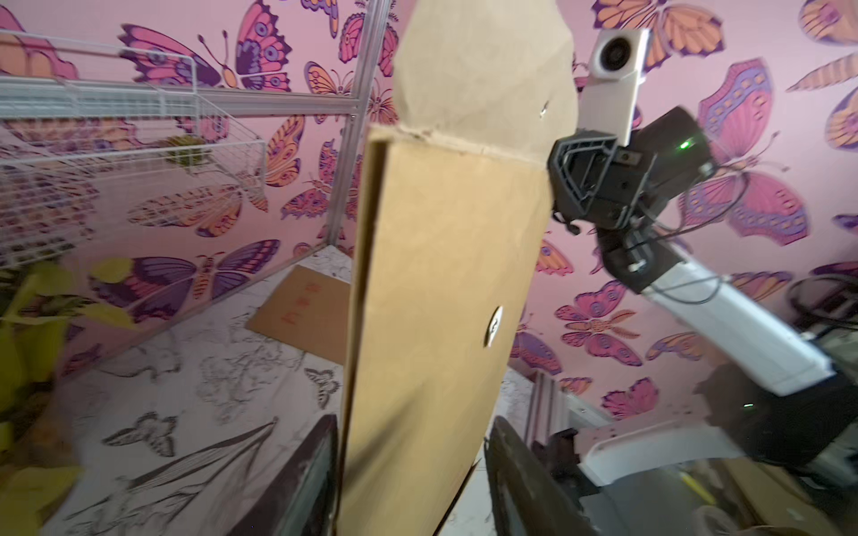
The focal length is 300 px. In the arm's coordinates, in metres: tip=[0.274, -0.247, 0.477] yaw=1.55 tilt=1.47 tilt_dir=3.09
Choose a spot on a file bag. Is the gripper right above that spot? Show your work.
File bag: pixel (441, 278)
Going straight down, the gripper lands at: (403, 455)
Offset right in the picture ≈ -0.006 m, after correcting for the viewing angle (in raw pixels, the point is right of the landing spot)
Offset up in the picture ≈ 0.018 m
Picture right, in the arm's axes = (cos(yaw), sin(yaw)) = (cos(1.55), sin(1.55)) = (0.021, 1.000)
Picture up, in the arm's axes = (-sin(yaw), cos(yaw)) = (-1.000, 0.021)
Move = offset right × picture right + offset up × picture up = -0.006 × (0.021, 1.000) + 0.018 × (-1.000, 0.021) = (-0.018, -0.006) m
New position = tip + move = (0.274, -0.247) + (-0.018, -0.006) = (0.256, -0.253) m
Length of the move = √((-0.018)² + (-0.006)²) = 0.019 m
Lined up (within 0.02 m)? 0.019 < 0.02, so yes
